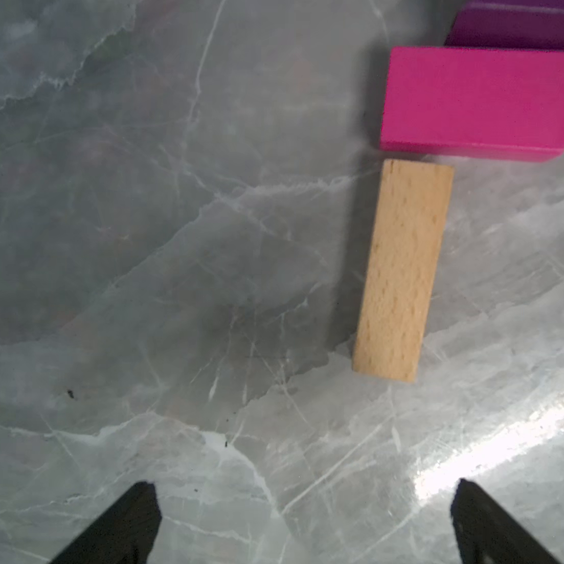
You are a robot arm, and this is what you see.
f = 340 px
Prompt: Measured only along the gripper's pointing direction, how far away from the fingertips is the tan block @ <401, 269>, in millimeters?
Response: 57 millimeters

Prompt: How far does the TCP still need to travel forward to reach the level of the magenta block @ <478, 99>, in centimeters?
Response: 7.0 centimeters

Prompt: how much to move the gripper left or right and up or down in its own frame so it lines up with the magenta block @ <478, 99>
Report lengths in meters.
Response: Right 0.055 meters, up 0.094 meters

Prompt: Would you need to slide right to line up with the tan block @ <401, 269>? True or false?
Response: True

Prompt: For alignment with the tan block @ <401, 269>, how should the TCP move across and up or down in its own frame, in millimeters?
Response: Right 32 millimeters, up 41 millimeters

